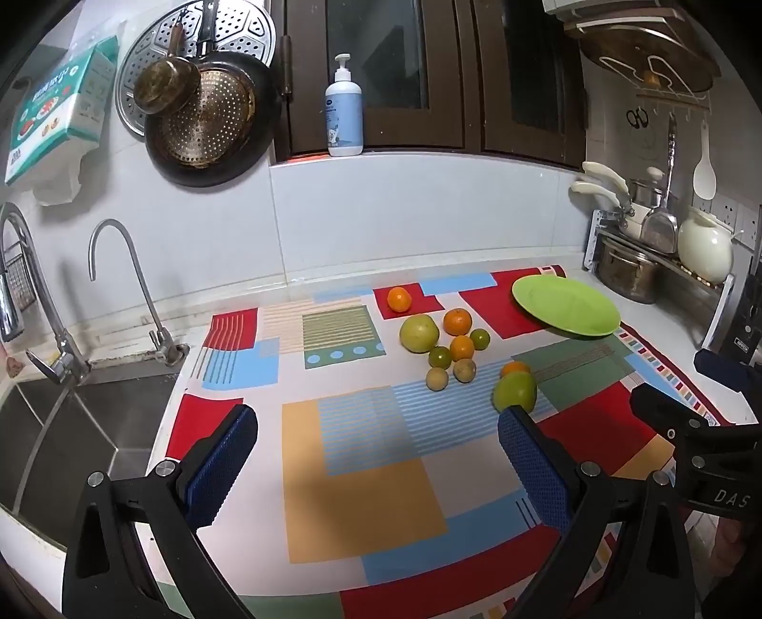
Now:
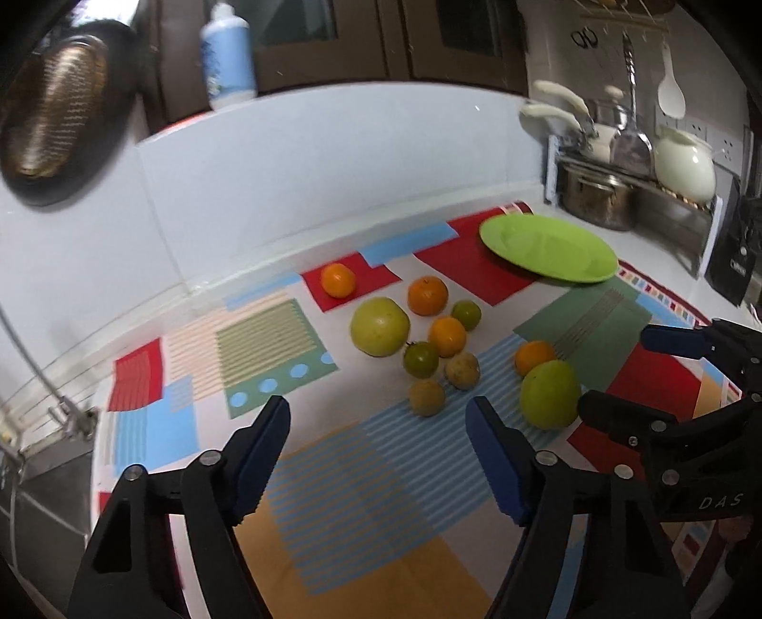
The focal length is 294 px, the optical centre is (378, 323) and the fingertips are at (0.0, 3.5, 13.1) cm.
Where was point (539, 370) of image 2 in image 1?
[510, 375]
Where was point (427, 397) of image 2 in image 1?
[436, 380]
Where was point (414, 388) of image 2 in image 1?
[429, 373]
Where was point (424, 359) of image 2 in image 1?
[442, 358]
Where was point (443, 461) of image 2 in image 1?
[436, 417]
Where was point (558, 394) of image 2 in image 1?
[517, 390]
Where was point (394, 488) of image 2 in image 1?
[400, 425]
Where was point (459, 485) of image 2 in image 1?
[442, 433]
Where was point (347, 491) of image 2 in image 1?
[372, 421]
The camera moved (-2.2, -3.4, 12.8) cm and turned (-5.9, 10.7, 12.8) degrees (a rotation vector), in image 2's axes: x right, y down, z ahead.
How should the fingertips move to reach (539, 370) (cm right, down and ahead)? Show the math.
In image 1: (510, 375)
Lens distortion: noticeable, but triangulation still works here
With the camera's turn undone = (510, 375) rotated by (5.9, -10.7, -12.8) degrees = (452, 320)
Disparity in x = 452 - 539 = -87 px
Pixels from centre = 452 - 378 = 74 px
Depth = (focal length · move right - pixels from centre · move ahead) / disparity = (294 · (-2.2) - 74 · 12.8) / (-87) = (-646.8 - 947.2) / (-87) = -1594 / (-87) = 18.3 cm
Right of the camera ≈ 11.4 cm
Down from the camera ≈ 3.3 cm
Offset = (right, down, depth) - fingertips = (11.4, 3.3, 18.3) - (0.0, 3.5, 13.1) = (11.4, -0.2, 5.2) cm
Is that point where the fingertips would close? no
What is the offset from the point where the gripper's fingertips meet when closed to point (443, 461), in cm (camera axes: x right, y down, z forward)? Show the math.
In image 1: (436, 417)
Lens distortion: too large to triangulate
Estimated depth ≈ 17.7 cm
Right of the camera ≈ 4.3 cm
Down from the camera ≈ 9.2 cm
Offset = (right, down, depth) - fingertips = (4.3, 9.2, 17.7) - (0.0, 3.5, 13.1) = (4.3, 5.7, 4.6) cm
Is that point where the fingertips would close? no
